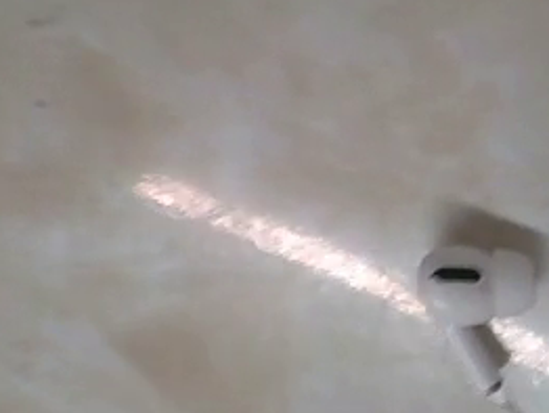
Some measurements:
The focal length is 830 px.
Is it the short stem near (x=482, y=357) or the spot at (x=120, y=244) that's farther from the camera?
The spot at (x=120, y=244)

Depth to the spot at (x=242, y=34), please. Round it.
17 centimeters

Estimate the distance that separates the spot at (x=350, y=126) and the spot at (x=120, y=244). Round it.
7 centimeters

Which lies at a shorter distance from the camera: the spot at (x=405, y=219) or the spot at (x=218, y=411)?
The spot at (x=405, y=219)

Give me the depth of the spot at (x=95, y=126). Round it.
19 centimeters

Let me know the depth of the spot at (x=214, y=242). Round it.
19 centimeters

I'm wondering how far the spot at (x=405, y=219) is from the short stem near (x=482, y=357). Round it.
3 centimeters

